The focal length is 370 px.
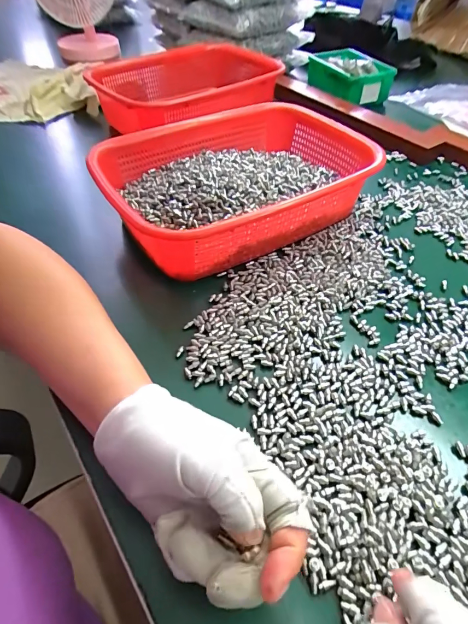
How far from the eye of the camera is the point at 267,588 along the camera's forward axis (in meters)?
0.163

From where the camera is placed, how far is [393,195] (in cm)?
46.8

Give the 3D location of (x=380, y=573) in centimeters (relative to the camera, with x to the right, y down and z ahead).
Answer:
(8.1, 14.4, 20.5)

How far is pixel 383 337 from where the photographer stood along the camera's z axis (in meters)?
0.320

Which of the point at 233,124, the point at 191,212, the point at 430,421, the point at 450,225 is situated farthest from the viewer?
the point at 233,124

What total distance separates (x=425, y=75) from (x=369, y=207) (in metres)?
0.553

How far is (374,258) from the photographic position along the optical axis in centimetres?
38.6

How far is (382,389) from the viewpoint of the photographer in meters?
0.283

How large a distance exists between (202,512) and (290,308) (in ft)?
0.622

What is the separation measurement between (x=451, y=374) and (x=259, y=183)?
263 millimetres

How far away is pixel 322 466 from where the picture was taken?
0.243 meters

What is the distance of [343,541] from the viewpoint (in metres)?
0.211

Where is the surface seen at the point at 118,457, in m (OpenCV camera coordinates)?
(-0.062, 0.078, 0.200)

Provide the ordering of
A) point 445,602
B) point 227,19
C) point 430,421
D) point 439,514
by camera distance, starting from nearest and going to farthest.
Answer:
point 445,602, point 439,514, point 430,421, point 227,19

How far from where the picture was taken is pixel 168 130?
0.447 meters

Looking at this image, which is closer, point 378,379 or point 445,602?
point 445,602

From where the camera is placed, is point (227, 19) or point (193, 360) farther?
point (227, 19)

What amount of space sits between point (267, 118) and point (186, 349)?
35.6 cm

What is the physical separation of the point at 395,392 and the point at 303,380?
0.228 ft

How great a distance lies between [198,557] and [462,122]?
28.20 inches

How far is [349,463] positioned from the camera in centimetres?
24.6

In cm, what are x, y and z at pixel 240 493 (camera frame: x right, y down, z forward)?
(0.3, 8.4, 17.2)

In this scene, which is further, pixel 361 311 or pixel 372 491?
pixel 361 311
